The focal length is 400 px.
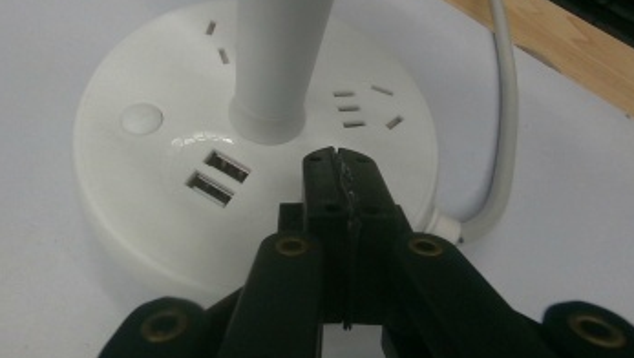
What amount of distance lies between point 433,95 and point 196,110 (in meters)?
0.114

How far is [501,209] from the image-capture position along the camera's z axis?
0.154 metres

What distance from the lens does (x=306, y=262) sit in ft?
0.229

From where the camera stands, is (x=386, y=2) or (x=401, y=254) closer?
(x=401, y=254)

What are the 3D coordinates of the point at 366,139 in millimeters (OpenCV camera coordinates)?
(16, -13, 128)

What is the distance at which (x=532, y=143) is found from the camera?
18.3 centimetres

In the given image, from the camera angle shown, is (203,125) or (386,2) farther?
(386,2)

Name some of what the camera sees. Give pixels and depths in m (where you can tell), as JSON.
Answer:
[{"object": "white cable", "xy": [505, 99]}, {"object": "small round button", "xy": [139, 119], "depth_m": 0.115}, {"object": "white upright stem", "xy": [280, 46], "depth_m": 0.091}]

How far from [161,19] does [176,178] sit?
65mm

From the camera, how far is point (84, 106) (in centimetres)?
11.4

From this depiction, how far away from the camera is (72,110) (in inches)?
5.69

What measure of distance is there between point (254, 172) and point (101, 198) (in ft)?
0.137

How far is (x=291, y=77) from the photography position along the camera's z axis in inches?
3.98

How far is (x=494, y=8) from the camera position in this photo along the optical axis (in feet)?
0.725

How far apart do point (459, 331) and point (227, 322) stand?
3.6cm

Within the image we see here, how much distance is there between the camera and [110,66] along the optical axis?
0.402 feet

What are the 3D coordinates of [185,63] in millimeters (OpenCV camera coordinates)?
(-44, -39, 128)

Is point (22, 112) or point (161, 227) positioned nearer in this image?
point (161, 227)
